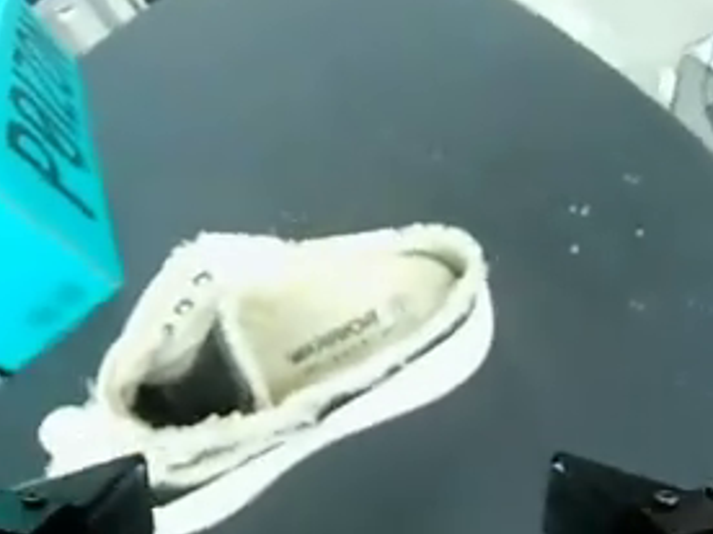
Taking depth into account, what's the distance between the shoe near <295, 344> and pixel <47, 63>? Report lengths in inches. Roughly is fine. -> 16
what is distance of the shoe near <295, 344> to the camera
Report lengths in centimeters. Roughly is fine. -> 28
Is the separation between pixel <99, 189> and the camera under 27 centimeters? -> no
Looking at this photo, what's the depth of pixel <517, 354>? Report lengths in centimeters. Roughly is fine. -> 27
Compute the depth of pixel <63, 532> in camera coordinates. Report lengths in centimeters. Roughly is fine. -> 7
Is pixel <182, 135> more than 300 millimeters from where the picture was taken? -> yes
